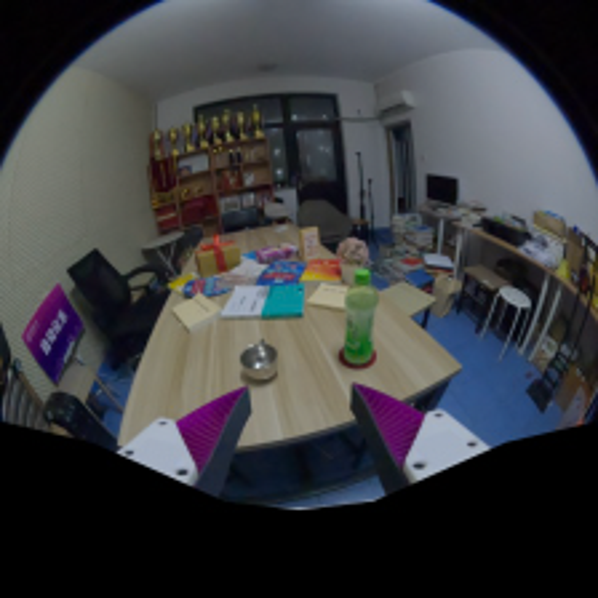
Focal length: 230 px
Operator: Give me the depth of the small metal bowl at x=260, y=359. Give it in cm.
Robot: 51.2 centimetres.
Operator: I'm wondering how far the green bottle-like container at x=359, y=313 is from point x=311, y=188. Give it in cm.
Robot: 330.1 centimetres.
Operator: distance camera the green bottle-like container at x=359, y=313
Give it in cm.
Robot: 43.4 centimetres.
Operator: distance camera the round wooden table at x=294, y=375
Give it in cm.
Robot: 49.8 centimetres.
